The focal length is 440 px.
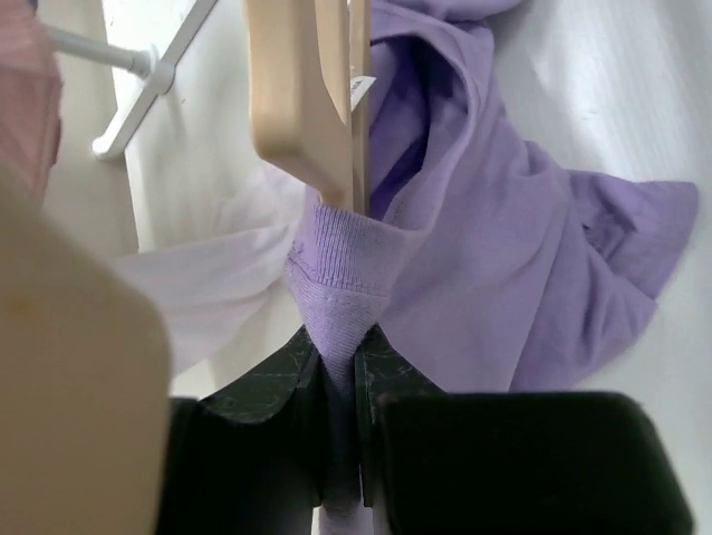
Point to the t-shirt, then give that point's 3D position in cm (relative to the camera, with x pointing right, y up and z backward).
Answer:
(501, 256), at (8.1, 0.6, -24.2)

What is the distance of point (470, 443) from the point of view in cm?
3.1

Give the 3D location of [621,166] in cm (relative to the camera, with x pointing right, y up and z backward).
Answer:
(16.0, 6.1, -26.1)

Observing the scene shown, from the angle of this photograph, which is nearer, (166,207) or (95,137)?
(166,207)

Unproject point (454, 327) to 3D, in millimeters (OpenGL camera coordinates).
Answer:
(53, -32, -233)

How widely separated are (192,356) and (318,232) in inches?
12.31

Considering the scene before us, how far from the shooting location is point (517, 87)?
29.7 centimetres

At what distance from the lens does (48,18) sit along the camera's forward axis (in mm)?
663

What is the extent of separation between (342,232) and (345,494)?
65 millimetres

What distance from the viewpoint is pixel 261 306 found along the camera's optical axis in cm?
44.7

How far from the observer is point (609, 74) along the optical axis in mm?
262

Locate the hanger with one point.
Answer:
(301, 99)

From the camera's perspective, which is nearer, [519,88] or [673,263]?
[673,263]

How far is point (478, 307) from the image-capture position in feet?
0.779

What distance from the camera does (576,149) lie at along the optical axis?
0.276 m

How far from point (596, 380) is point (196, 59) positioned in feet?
1.776

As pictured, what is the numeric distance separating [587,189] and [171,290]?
0.298m

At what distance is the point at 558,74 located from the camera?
281 mm

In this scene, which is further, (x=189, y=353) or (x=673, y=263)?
(x=189, y=353)
